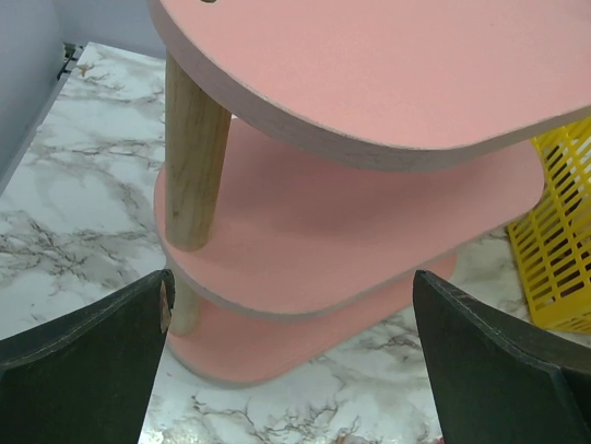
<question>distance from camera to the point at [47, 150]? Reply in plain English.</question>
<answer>The point at [47, 150] lies at roughly 0.529 m from the camera.</answer>
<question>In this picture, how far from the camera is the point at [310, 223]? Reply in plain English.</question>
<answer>The distance between the lens and the point at [310, 223] is 0.322 m.</answer>
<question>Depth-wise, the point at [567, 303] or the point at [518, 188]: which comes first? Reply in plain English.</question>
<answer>Of the point at [567, 303] and the point at [518, 188], the lower depth value goes to the point at [518, 188].</answer>
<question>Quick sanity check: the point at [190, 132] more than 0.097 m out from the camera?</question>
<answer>yep</answer>
